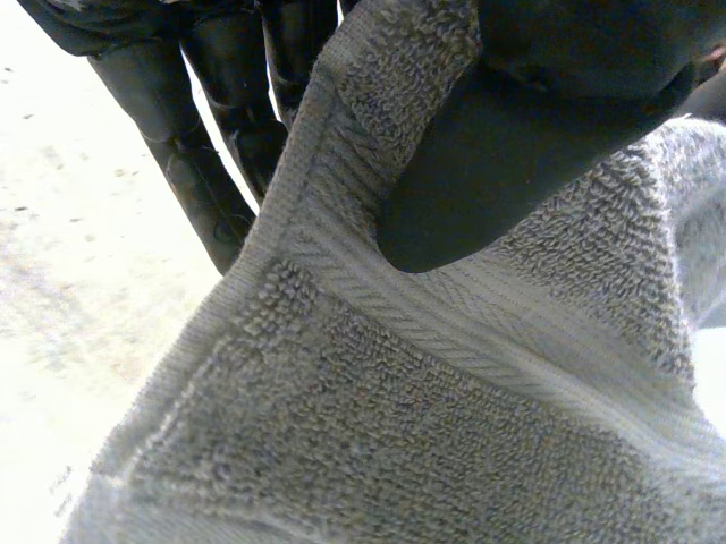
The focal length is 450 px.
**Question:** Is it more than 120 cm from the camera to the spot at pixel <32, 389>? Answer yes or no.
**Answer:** No.

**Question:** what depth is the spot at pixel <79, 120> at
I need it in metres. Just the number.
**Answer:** 0.599

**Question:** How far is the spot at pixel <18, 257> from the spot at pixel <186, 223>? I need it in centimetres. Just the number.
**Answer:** 21.0

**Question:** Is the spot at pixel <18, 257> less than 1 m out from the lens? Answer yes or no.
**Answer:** Yes.

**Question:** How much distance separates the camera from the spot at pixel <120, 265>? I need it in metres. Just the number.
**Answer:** 0.604

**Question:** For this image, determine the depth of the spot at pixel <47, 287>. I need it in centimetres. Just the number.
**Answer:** 54.9

